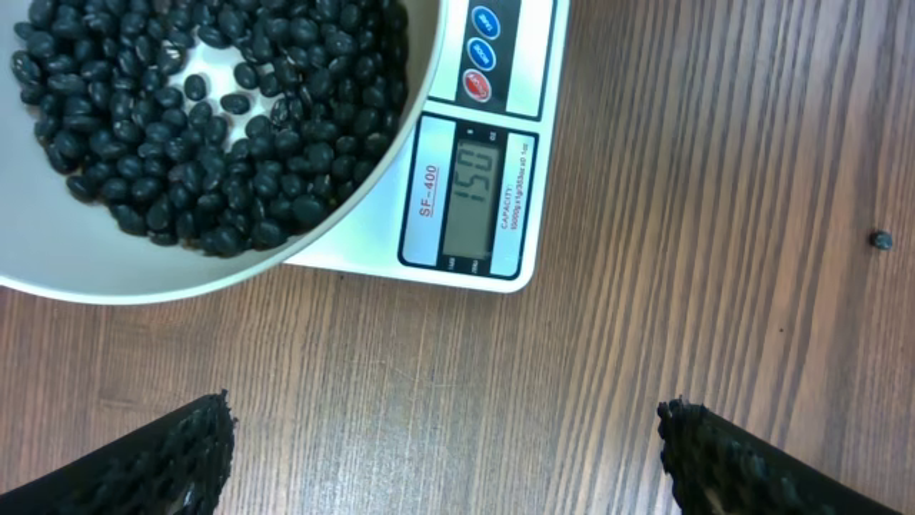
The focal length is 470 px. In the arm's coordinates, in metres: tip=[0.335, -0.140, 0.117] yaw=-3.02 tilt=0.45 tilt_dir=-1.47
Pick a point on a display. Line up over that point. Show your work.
Display: at (475, 183)
Where the gripper would land: (455, 329)
Error right in the picture ~ 0.008 m
Error up in the picture ~ 0.067 m
Picture right, in the arm's axes = (cos(yaw), sin(yaw)) = (cos(-3.02), sin(-3.02)) = (-0.993, -0.121)
Picture up, in the arm's axes = (-sin(yaw), cos(yaw)) = (0.121, -0.993)
Move = error right * picture right + error up * picture up = 0.008 * (-0.993, -0.121) + 0.067 * (0.121, -0.993) = (0.000, -0.067) m
Target = tip + move = (0.335, -0.140) + (0.000, -0.067) = (0.335, -0.207) m
Length of the move = sqrt(0.000**2 + (-0.067)**2) = 0.067 m
Lined up already (within 0.02 m)? 0.067 >= 0.02, so no
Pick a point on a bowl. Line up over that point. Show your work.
Bowl: at (72, 259)
Where the gripper would land: (455, 329)
Error right in the picture ~ -0.114 m
Error up in the picture ~ 0.033 m
Picture right, in the arm's axes = (cos(yaw), sin(yaw)) = (cos(-3.02), sin(-3.02)) = (-0.993, -0.121)
Picture up, in the arm's axes = (-sin(yaw), cos(yaw)) = (0.121, -0.993)
Move = error right * picture right + error up * picture up = -0.114 * (-0.993, -0.121) + 0.033 * (0.121, -0.993) = (0.117, -0.019) m
Target = tip + move = (0.335, -0.140) + (0.117, -0.019) = (0.452, -0.159) m
Length of the move = sqrt(0.117**2 + (-0.019)**2) = 0.119 m
Lined up already (within 0.02 m)? 0.119 >= 0.02, so no
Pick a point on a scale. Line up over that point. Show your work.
Scale: at (443, 226)
Where the gripper would land: (455, 329)
Error right in the picture ~ -0.005 m
Error up in the picture ~ 0.047 m
Picture right, in the arm's axes = (cos(yaw), sin(yaw)) = (cos(-3.02), sin(-3.02)) = (-0.993, -0.121)
Picture up, in the arm's axes = (-sin(yaw), cos(yaw)) = (0.121, -0.993)
Move = error right * picture right + error up * picture up = -0.005 * (-0.993, -0.121) + 0.047 * (0.121, -0.993) = (0.011, -0.046) m
Target = tip + move = (0.335, -0.140) + (0.011, -0.046) = (0.346, -0.186) m
Length of the move = sqrt(0.011**2 + (-0.046)**2) = 0.047 m
Lined up already (within 0.02 m)? 0.047 >= 0.02, so no
